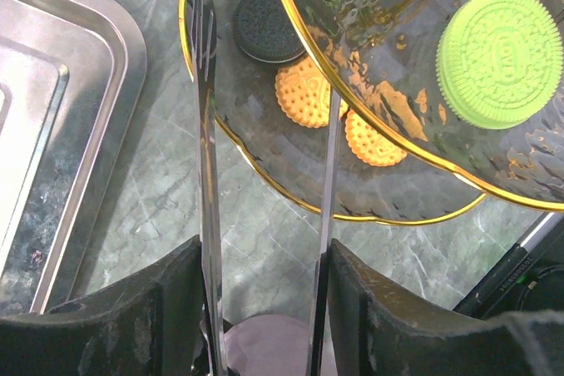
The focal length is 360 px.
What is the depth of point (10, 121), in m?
0.199
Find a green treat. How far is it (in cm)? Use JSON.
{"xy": [501, 53], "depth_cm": 11.8}
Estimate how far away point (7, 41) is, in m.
0.196
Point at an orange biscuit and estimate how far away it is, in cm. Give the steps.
Location: (303, 86)
Opposite edges: (291, 65), (319, 126)
Size in pixels = sqrt((319 - 291)**2 + (126 - 65)**2) = 67 px
Actual size ~ 4.0 cm
Depth = focal length * actual size / size in pixels = 360 * 4.0 / 67 = 21.5 cm
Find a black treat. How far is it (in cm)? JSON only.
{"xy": [265, 37], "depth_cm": 20.3}
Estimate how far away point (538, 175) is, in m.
0.115
